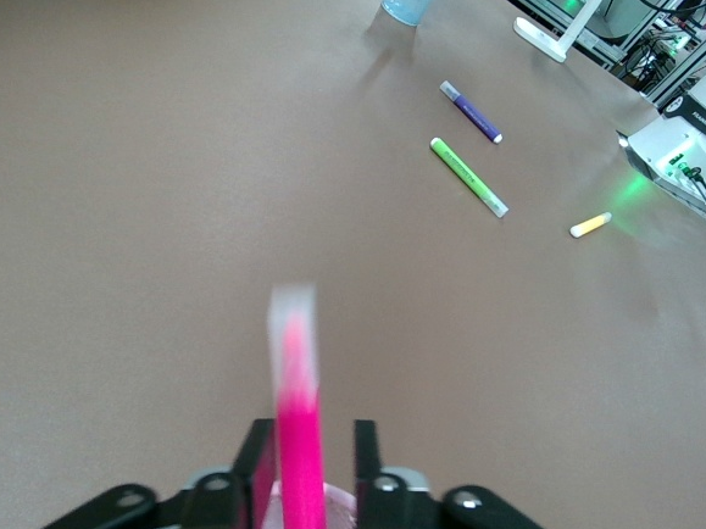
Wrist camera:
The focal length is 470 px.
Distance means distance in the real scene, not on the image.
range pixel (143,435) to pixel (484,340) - 11.5 in.
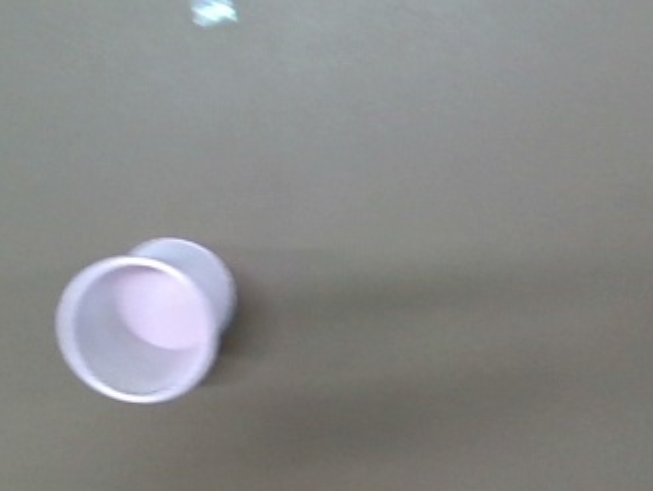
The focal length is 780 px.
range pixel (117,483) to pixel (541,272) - 14.0 in.
